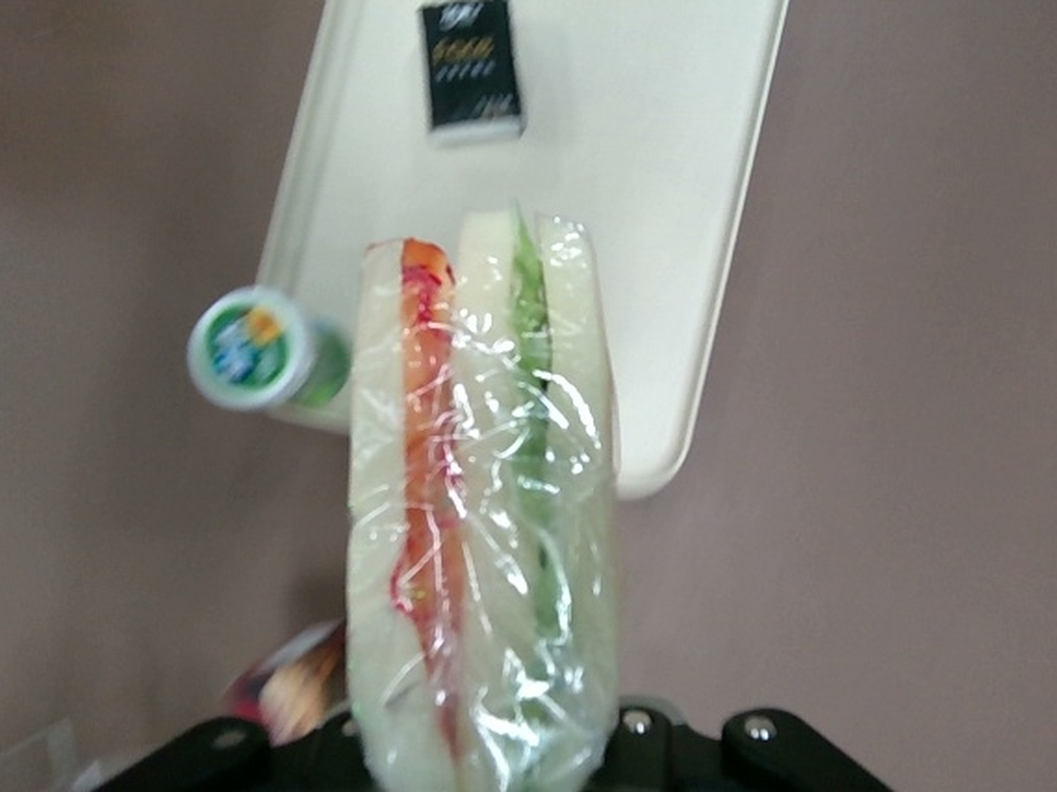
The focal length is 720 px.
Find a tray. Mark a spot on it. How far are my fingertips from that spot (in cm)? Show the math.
Where the fingertips would meet: pixel (515, 660), depth: about 15.5 cm
Tray: pixel (646, 69), depth: about 42.6 cm
Forward = object depth - fingertip depth = 42.6 - 15.5 = 27.1 cm
Right of the fingertips: about 6.1 cm
Down from the fingertips: about -26.0 cm
Distance = sqrt(forward^2 + right^2 + down^2) = sqrt(27.1^2 + 6.1^2 + (-26.0)^2) = 38.0 cm
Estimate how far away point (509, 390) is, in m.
0.133
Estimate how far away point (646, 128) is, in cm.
42.5
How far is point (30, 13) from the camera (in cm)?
43.5
